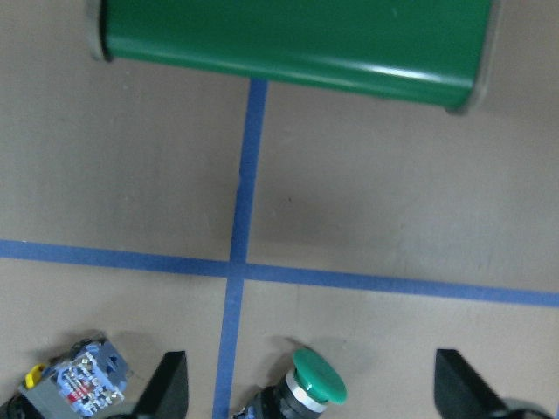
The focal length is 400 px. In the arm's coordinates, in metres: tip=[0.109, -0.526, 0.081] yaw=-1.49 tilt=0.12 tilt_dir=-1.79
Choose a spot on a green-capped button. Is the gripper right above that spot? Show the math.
Green-capped button: at (317, 377)
Spot straight below the gripper: (287, 287)
Error right in the image ≈ 0.013 m
Error up in the image ≈ -0.042 m
Image right, in the arm's axes = (cos(yaw), sin(yaw)) = (cos(-1.49), sin(-1.49)) = (0.081, -0.997)
Image up, in the arm's axes = (-sin(yaw), cos(yaw)) = (0.997, 0.081)
Move = error right · image right + error up · image up = 0.013 · (0.081, -0.997) + (-0.042) · (0.997, 0.081) = (-0.041, -0.016) m
Goal = tip + move = (0.109, -0.526) + (-0.041, -0.016) = (0.068, -0.542) m
Length of the move = √((-0.041)² + (-0.016)²) = 0.044 m
Lined up (within 0.02 m)? 0.044 ≥ 0.02, so no
